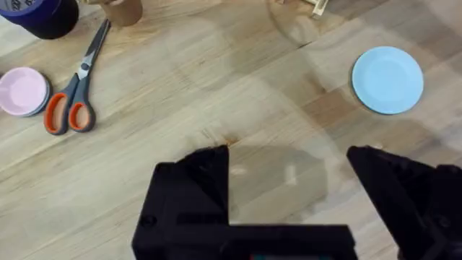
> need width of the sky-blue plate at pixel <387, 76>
11.4 cm or so.
